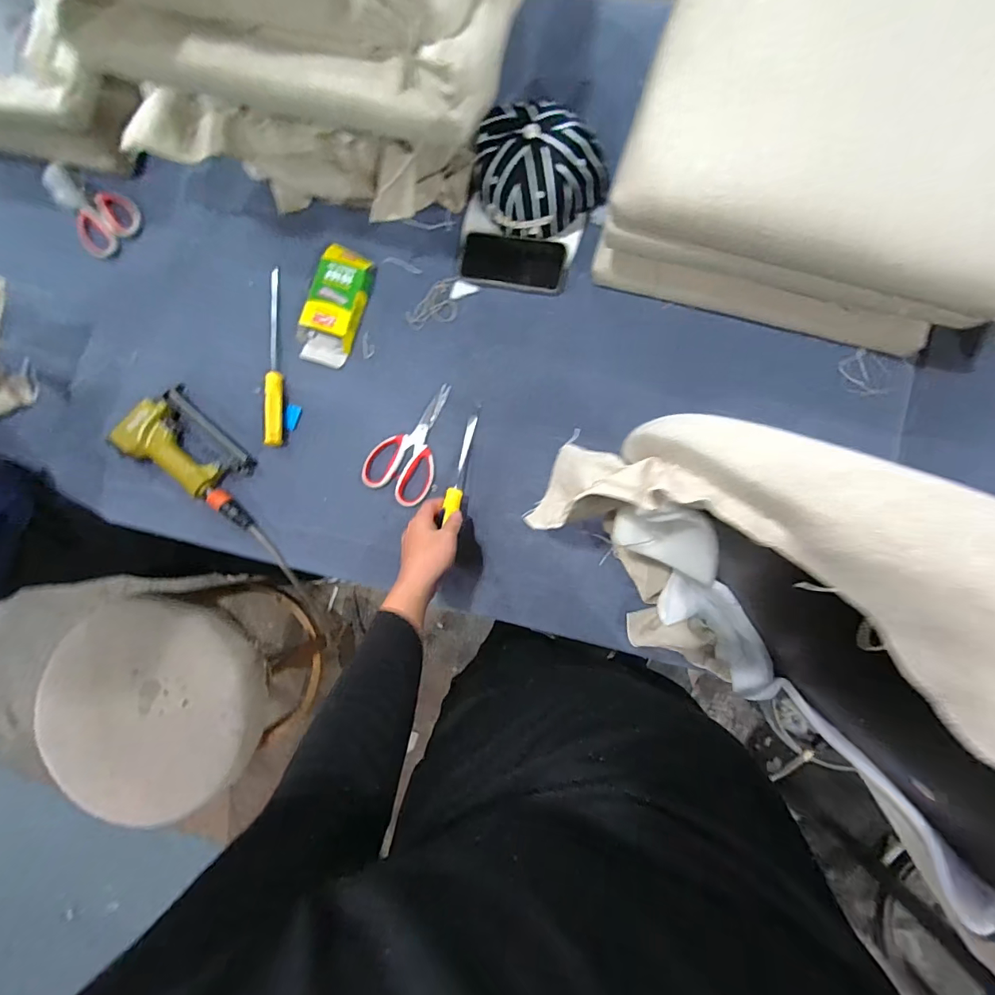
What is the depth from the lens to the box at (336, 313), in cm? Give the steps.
Edges: (353, 251), (315, 364)
Actual span parallel to the image plane ≈ 18.4 cm
Span in the image = √((353 - 315)² + (364 - 251)²) = 119 px
Focal length ≈ 460 px
Depth = focal length · actual span / span in the image = 460 · 18.4 / 119 = 71.1 cm
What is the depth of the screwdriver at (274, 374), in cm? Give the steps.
Edges: (273, 268), (273, 447)
Actual span parallel to the image plane ≈ 27.9 cm
Span in the image = 447 - 268 = 179 px
Depth = focal length · actual span / span in the image = 460 · 27.9 / 179 = 71.7 cm
